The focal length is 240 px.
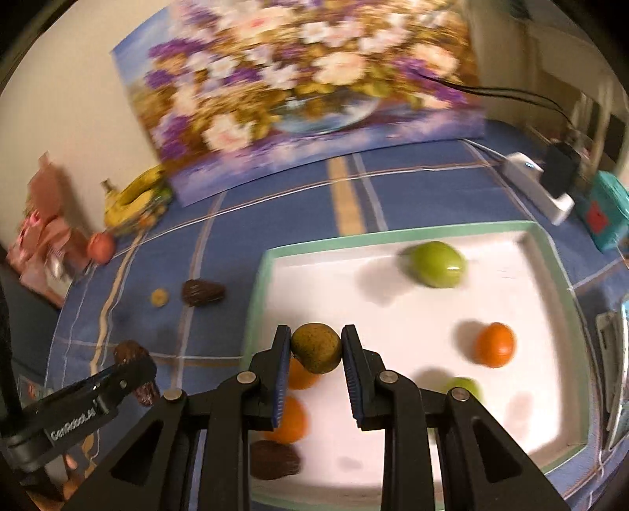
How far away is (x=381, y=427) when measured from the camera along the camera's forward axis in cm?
6.4

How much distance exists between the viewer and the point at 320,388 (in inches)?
6.94

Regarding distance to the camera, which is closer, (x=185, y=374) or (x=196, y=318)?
(x=185, y=374)

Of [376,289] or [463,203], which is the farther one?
[463,203]

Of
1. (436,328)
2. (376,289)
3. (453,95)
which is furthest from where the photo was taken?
(453,95)

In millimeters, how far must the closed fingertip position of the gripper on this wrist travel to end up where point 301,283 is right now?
111

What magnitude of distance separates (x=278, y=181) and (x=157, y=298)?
9.88 inches

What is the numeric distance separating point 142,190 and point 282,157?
306 millimetres

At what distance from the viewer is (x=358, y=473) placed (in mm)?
129

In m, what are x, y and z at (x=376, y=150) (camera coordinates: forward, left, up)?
(0.344, -0.101, 0.192)

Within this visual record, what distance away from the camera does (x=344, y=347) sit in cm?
10.1

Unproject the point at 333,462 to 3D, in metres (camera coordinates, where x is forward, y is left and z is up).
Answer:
(0.139, -0.015, -0.146)

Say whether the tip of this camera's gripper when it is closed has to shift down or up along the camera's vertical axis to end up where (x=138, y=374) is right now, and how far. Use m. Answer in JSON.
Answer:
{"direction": "down", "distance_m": 0.033}

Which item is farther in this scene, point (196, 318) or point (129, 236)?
point (129, 236)

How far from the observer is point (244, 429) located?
2.13 inches

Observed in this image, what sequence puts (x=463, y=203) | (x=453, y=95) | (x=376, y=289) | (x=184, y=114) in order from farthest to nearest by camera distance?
(x=184, y=114) → (x=453, y=95) → (x=463, y=203) → (x=376, y=289)

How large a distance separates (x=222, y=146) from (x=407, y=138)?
30.2 cm

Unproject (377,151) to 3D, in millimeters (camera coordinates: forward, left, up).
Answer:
(339, -101, 188)

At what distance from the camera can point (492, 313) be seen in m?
0.165

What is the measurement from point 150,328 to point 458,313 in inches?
14.09

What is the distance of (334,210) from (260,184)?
0.524 ft

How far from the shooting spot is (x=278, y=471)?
0.126m

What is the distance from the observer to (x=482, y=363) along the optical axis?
0.139 meters

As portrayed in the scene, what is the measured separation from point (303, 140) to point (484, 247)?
0.974 feet

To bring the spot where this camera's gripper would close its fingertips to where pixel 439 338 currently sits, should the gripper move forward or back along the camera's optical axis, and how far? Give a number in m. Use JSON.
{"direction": "forward", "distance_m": 0.042}

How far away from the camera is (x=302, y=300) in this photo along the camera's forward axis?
0.227m

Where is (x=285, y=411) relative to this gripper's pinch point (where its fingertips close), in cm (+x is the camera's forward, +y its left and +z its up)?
(1.8, 2.0, -6.3)
